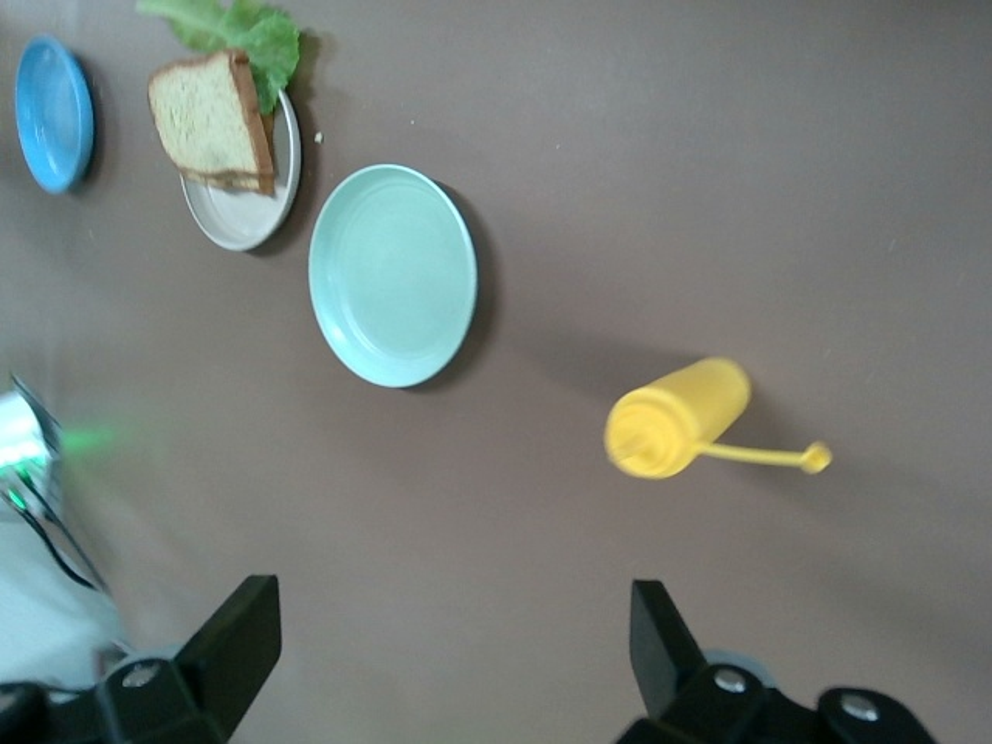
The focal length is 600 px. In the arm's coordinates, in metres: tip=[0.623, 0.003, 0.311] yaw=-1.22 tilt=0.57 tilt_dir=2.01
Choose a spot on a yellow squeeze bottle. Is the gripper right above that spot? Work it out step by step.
Yellow squeeze bottle: pixel (667, 422)
Going straight down, the gripper lands at: (650, 448)
Offset right in the picture ≈ 0.008 m
Offset up in the picture ≈ 0.014 m
Picture right, in the arm's axes = (cos(yaw), sin(yaw)) = (cos(-1.22), sin(-1.22)) = (0.344, -0.939)
Picture up, in the arm's axes = (-sin(yaw), cos(yaw)) = (0.939, 0.344)
Move = offset right × picture right + offset up × picture up = 0.008 × (0.344, -0.939) + 0.014 × (0.939, 0.344) = (0.016, -0.003) m
Goal = tip + move = (0.623, 0.003) + (0.016, -0.003) = (0.639, 0.000) m
Length of the move = √(0.016² + (-0.003)²) = 0.016 m
Lined up (within 0.02 m)? 0.016 < 0.02, so yes
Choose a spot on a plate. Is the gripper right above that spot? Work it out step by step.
Plate: pixel (394, 275)
Going straight down, the gripper lands at: (650, 448)
Offset right in the picture ≈ -0.294 m
Offset up in the picture ≈ 0.087 m
Picture right, in the arm's axes = (cos(yaw), sin(yaw)) = (cos(-1.22), sin(-1.22)) = (0.344, -0.939)
Picture up, in the arm's axes = (-sin(yaw), cos(yaw)) = (0.939, 0.344)
Move = offset right × picture right + offset up × picture up = -0.294 × (0.344, -0.939) + 0.087 × (0.939, 0.344) = (-0.019, 0.306) m
Goal = tip + move = (0.623, 0.003) + (-0.019, 0.306) = (0.604, 0.309) m
Length of the move = √((-0.019)² + 0.306²) = 0.307 m
Lined up (within 0.02 m)? 0.307 ≥ 0.02, so no
